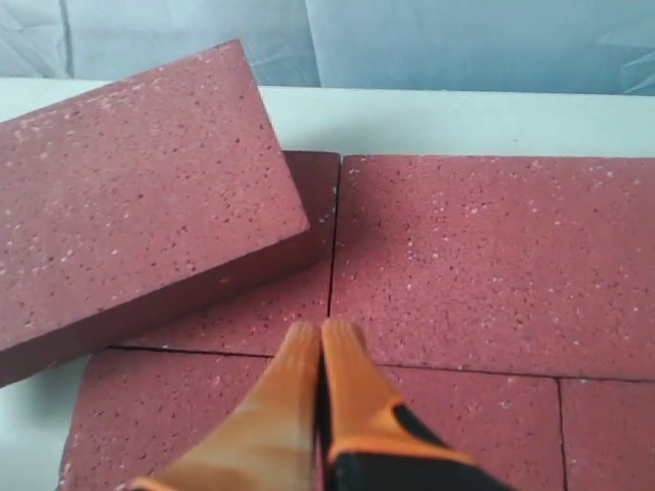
Please tell me the depth of point column 552, row 351 as seen from the camera. Report lengths in cm. Round it. Answer: 25 cm
How far is the flat brick near column 256, row 307 from where the picture was taken in cm? Round it. Answer: 27 cm
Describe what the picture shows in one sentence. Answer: Two orange gripper fingers reach over flat, reddish, speckled bricks laid on a white surface, with one more brick lying askew on top at the left.
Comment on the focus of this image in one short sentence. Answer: The gripper fingers in the foreground look blurry, while the bricks are fairly sharp.
How much further from the camera does point column 605, row 201 appear to be than point column 340, row 406 in cm? Round it. Answer: 20 cm
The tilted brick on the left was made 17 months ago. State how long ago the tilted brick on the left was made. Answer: 17 months ago
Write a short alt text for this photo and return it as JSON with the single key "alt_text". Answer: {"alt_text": "Orange gripper fingers above reddish bricks on a white surface, with one brick resting at an angle on the others"}
